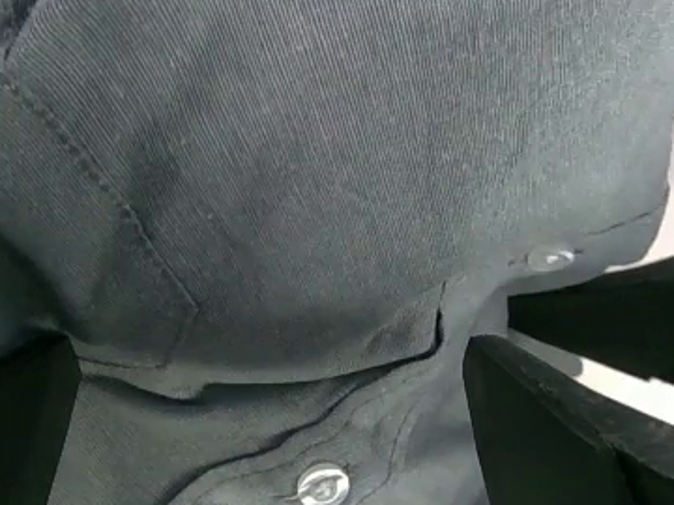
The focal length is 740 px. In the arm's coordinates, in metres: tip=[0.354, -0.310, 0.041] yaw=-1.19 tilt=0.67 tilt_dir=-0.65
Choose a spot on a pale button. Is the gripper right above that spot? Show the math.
Pale button: pixel (322, 485)
Where the gripper would land: (264, 346)
Offset right in the image ~ 0.017 m
Offset up in the image ~ -0.053 m
Image right, in the arm's axes = (cos(yaw), sin(yaw)) = (cos(-1.19), sin(-1.19)) = (0.372, -0.928)
Image up, in the arm's axes = (-sin(yaw), cos(yaw)) = (0.928, 0.372)
Move = offset right * image right + offset up * image up = 0.017 * (0.372, -0.928) + (-0.053) * (0.928, 0.372) = (-0.043, -0.035) m
New position = tip + move = (0.354, -0.310) + (-0.043, -0.035) = (0.311, -0.345) m
Length of the move = sqrt((-0.043)**2 + (-0.035)**2) = 0.055 m
Lined up (within 0.02 m)? 0.055 >= 0.02, so no
